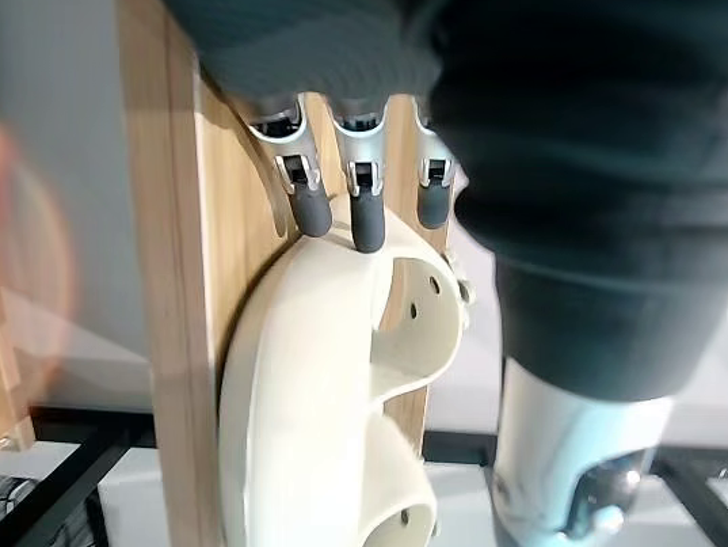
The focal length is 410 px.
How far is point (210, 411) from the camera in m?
0.094

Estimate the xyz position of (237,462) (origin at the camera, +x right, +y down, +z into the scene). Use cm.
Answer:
(-2.8, 4.2, 8.9)

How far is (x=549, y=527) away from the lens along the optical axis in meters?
0.059

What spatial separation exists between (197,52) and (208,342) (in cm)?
5.4

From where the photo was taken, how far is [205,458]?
96mm

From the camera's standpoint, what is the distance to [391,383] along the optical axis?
197mm

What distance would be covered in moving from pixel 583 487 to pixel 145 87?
9.3cm

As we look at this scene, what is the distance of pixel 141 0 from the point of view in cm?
6.7

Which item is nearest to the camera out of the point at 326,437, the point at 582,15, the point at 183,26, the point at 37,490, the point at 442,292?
the point at 582,15

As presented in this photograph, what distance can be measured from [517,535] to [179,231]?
0.079 m

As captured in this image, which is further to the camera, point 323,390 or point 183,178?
point 323,390

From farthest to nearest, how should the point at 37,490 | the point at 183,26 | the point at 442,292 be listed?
the point at 37,490, the point at 442,292, the point at 183,26

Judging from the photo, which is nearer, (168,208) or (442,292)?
(168,208)

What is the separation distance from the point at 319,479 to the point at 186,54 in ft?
0.308

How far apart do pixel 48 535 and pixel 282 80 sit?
0.367 metres

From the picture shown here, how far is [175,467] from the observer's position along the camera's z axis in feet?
0.326

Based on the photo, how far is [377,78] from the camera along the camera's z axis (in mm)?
72

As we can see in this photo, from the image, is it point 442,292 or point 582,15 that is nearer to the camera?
point 582,15

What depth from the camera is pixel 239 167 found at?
99 mm

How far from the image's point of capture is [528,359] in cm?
5.9

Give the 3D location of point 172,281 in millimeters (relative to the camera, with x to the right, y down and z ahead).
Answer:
(-36, 2, 80)

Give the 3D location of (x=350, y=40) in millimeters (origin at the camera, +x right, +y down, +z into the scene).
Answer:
(-2, -35, 64)

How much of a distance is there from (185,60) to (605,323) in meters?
0.075
